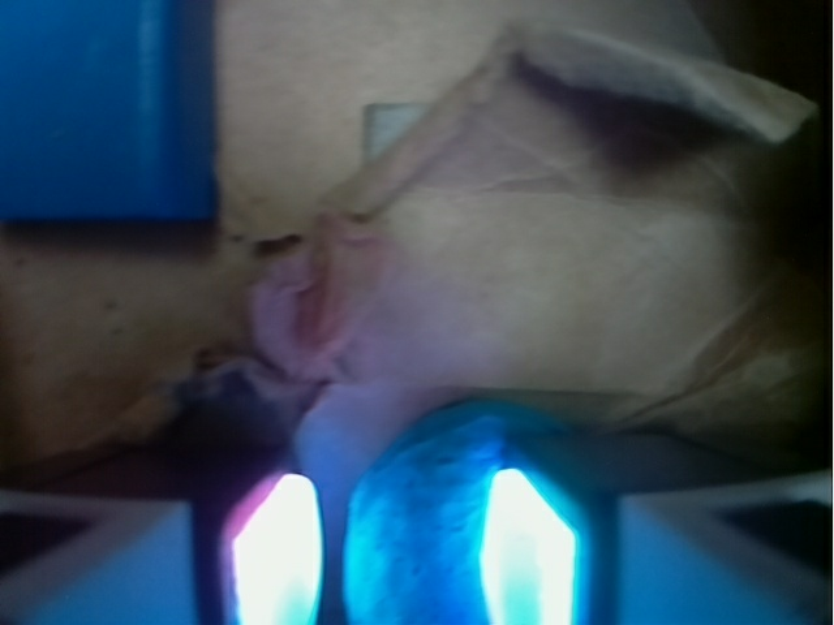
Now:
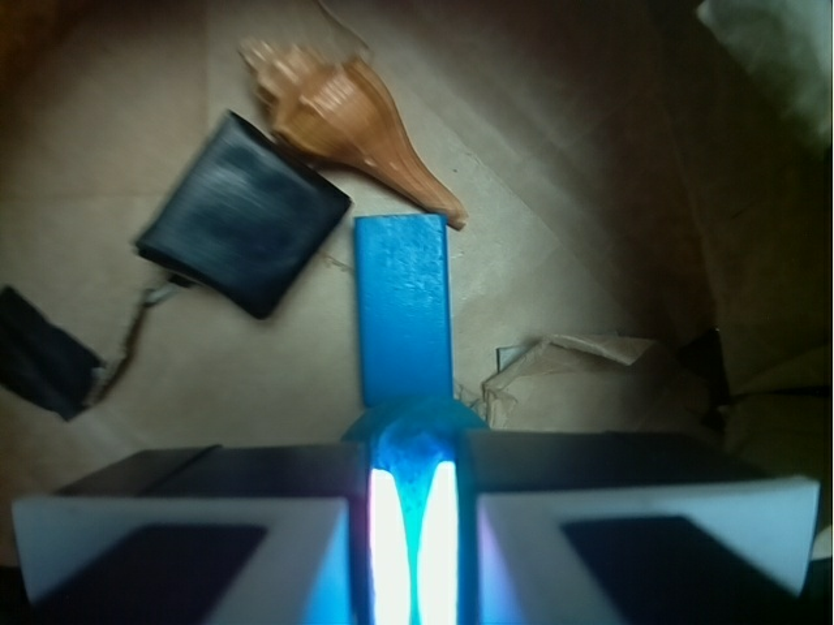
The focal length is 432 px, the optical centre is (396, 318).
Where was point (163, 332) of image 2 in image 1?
out of view
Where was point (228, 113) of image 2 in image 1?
out of view
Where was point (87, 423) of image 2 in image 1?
out of view
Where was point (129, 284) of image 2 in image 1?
out of view
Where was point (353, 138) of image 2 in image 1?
out of view
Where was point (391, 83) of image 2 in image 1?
out of view
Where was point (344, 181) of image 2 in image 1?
out of view
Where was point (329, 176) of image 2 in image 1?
out of view
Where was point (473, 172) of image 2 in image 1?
out of view
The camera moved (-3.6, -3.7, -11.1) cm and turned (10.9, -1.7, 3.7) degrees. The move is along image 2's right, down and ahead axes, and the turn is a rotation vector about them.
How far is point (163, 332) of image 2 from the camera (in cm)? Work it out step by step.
In image 1: out of view, so can't triangulate
Estimated depth ≈ 14.2 cm
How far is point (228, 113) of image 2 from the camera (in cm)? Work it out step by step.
In image 1: out of view, so can't triangulate
Estimated depth ≈ 11.3 cm
